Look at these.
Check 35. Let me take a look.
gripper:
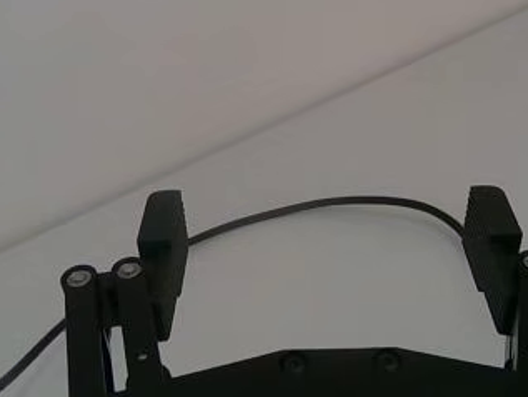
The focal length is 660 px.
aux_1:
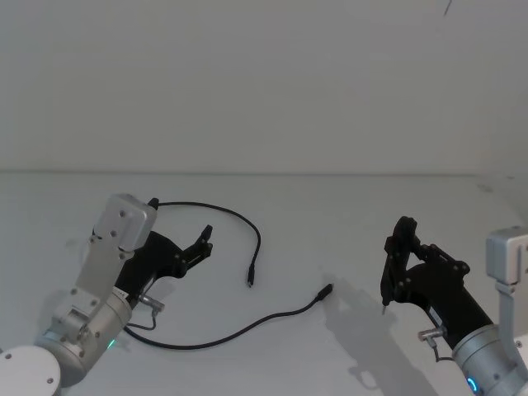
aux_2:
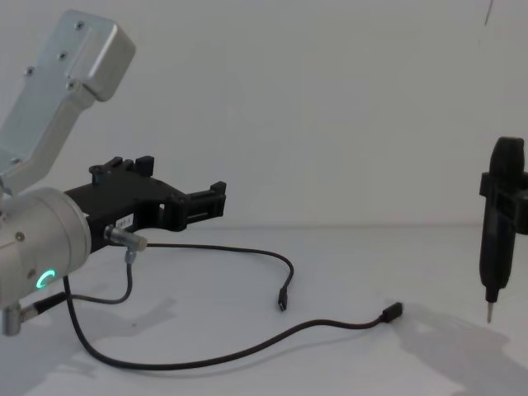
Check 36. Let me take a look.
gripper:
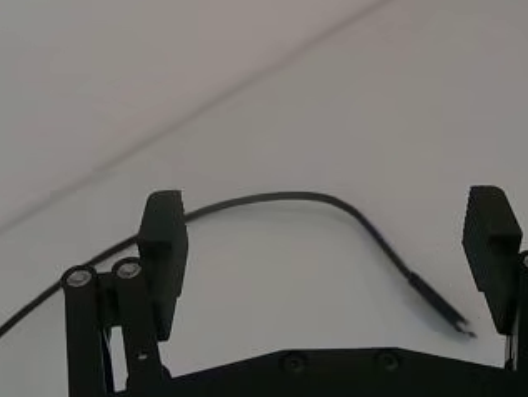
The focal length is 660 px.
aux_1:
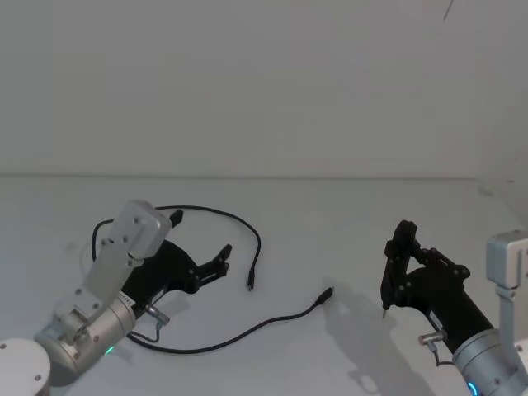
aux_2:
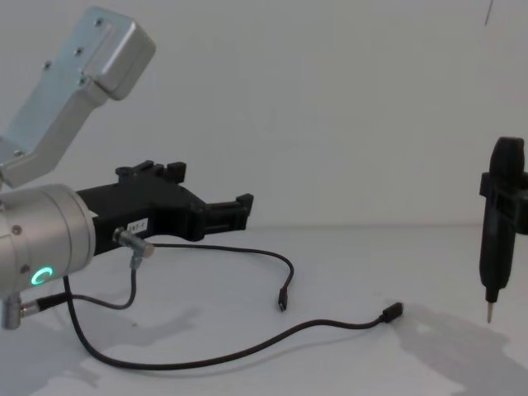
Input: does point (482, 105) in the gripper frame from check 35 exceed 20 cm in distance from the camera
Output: Yep
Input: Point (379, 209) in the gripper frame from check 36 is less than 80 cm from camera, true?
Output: Yep
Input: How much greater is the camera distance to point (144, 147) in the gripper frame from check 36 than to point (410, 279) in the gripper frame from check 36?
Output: 17.2 cm
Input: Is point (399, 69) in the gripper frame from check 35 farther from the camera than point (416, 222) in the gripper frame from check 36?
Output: Yep
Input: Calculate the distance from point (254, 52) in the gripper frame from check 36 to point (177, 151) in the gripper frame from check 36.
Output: 10.9 cm
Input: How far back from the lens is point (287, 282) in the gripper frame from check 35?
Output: 35.4 cm
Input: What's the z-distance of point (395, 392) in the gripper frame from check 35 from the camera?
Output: 10.7 cm
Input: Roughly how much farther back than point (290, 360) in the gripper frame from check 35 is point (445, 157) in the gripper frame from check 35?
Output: 29.8 cm
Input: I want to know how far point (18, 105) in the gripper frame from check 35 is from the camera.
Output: 39.6 cm
